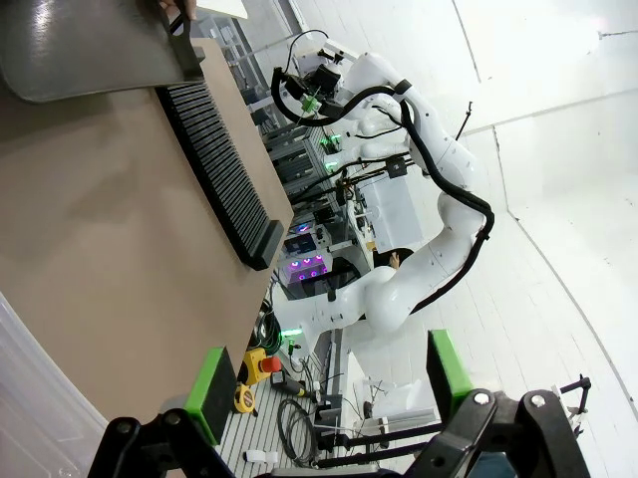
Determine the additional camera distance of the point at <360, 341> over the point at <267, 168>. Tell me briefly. About 9.4 feet.
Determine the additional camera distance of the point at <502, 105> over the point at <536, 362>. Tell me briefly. About 3.5 feet.
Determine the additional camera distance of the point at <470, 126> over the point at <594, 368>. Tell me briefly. About 5.3 feet.
